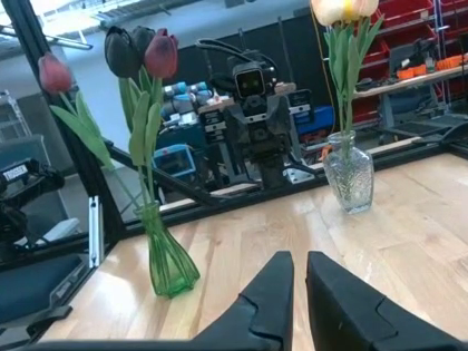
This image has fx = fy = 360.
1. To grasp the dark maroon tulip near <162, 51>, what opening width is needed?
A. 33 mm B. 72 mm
A.
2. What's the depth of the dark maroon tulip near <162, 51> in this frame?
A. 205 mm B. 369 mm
B.
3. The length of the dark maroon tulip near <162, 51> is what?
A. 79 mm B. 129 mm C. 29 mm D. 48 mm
D.
